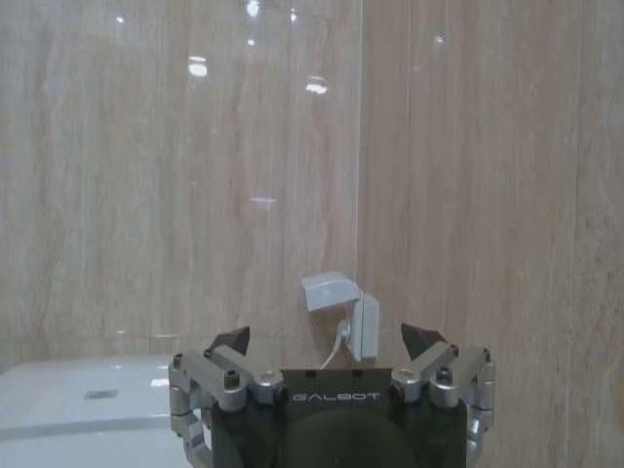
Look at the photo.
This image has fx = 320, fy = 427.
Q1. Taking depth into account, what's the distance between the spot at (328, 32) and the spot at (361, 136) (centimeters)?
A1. 21.3 centimeters

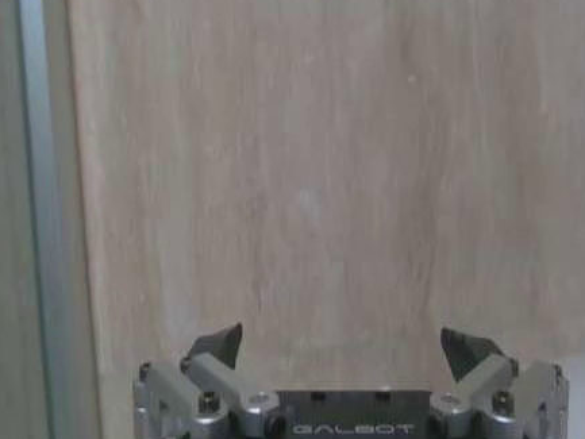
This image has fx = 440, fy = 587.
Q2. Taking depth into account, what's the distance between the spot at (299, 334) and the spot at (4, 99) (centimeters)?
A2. 45.3 centimeters

